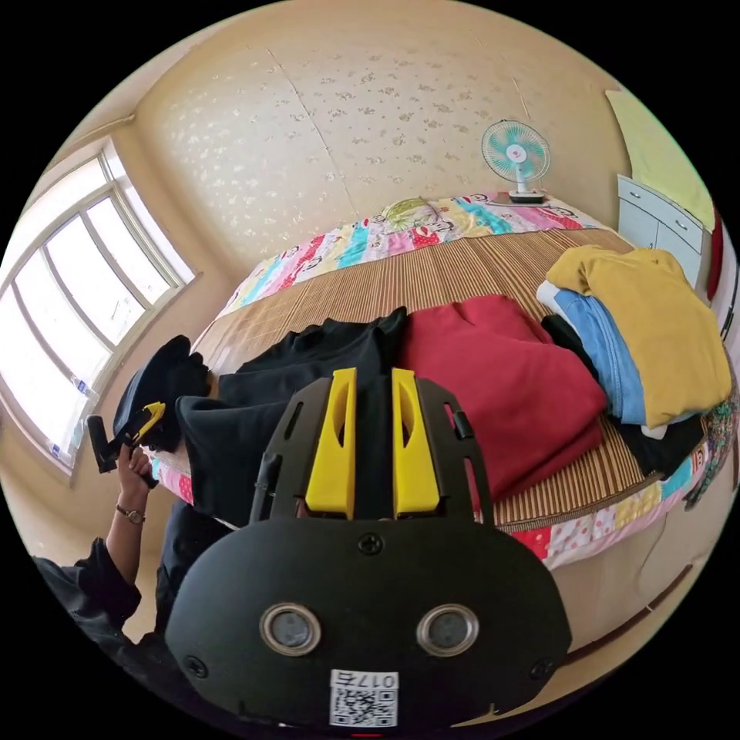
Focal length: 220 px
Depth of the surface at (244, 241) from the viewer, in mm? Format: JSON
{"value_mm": 1615}

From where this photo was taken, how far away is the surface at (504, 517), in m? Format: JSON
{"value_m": 0.231}

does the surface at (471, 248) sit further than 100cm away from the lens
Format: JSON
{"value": false}

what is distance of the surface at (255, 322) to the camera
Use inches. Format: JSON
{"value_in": 36.7}

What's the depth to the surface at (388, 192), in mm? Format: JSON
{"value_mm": 1282}

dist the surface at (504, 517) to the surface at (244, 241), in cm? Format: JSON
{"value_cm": 245.6}

